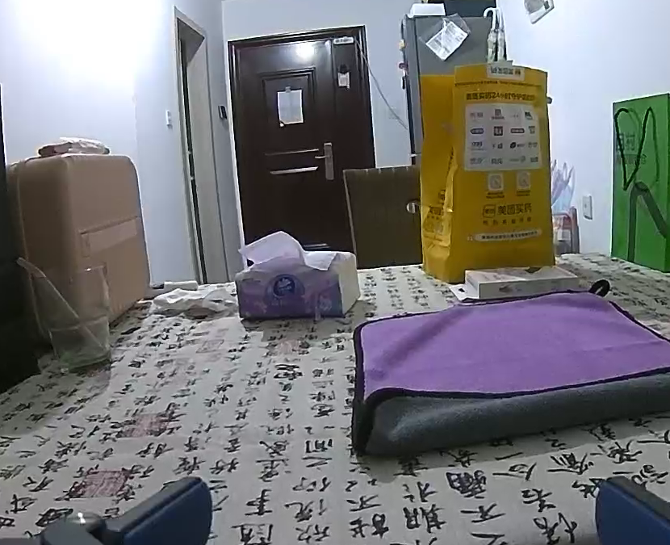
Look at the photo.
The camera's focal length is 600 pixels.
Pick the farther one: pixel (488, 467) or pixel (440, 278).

Pixel (440, 278) is the more distant one.

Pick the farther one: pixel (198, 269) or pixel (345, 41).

Pixel (345, 41) is the more distant one.

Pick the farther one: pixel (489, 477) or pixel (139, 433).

Pixel (139, 433) is the more distant one.

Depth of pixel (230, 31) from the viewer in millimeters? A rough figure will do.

I'd estimate 4894mm.

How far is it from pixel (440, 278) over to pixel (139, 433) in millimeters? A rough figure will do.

Close to 550mm.

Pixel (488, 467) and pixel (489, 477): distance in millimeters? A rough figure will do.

They're about 11mm apart.

